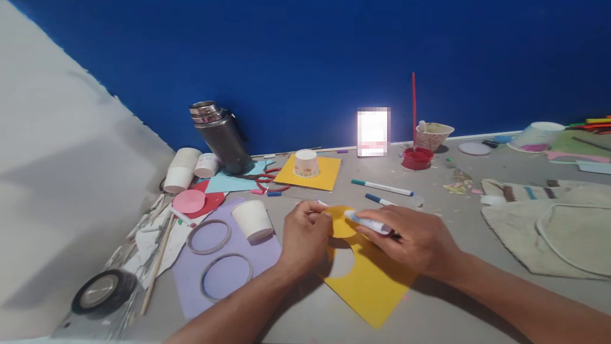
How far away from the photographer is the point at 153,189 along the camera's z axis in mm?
485

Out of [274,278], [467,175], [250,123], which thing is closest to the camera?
[274,278]

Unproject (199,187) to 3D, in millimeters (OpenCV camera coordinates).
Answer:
(-280, 53, 497)

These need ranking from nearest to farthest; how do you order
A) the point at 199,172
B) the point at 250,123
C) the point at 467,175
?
1. the point at 467,175
2. the point at 199,172
3. the point at 250,123

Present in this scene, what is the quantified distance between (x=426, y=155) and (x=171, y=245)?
0.613 metres

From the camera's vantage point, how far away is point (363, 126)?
0.469m

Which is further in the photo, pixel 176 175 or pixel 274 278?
pixel 176 175

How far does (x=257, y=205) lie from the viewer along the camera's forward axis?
37.5 centimetres

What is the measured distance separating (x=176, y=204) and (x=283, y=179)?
0.268 m

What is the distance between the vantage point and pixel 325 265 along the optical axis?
0.314 m

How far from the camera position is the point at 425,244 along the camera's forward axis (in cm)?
21.4

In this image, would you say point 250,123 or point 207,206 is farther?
point 250,123

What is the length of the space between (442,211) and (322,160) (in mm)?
302

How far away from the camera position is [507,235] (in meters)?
0.323

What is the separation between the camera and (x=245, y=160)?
0.507m

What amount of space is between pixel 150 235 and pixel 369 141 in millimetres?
565

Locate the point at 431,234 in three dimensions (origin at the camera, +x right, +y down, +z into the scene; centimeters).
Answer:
(13.6, 8.9, 21.7)

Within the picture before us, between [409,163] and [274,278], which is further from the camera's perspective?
[409,163]

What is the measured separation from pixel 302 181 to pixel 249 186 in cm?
13.7

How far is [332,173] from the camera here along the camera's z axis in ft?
1.611

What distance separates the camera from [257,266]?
0.324 metres

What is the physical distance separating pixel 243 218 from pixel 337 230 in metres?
0.172

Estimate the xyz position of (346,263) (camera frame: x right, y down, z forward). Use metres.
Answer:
(0.064, 0.192, 0.316)
